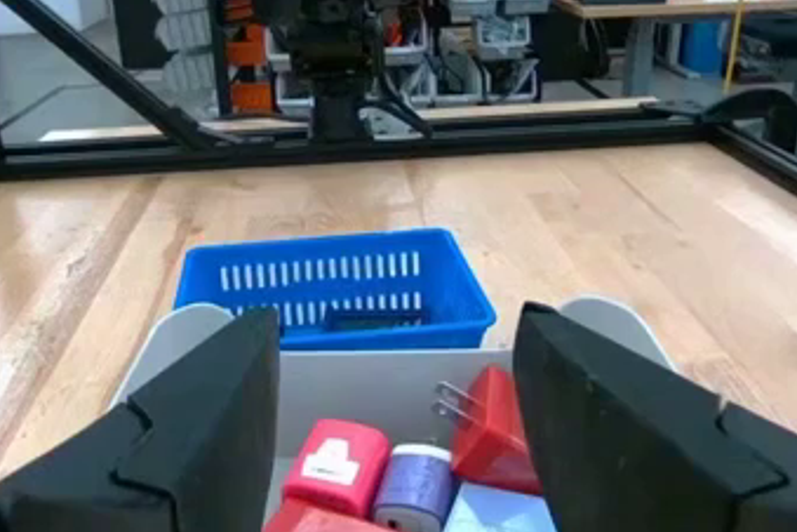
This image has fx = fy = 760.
**Question:** Could you estimate how far the blue basket at column 367, row 293 is from the camera (cm)?
**Answer:** 43.8 cm

**Question:** To reach the red charger block at column 346, row 450, how far do I go left or right, up or down, forward or back (cm)?
**Answer:** 0.1 cm to the left, 14.0 cm down, 15.1 cm forward

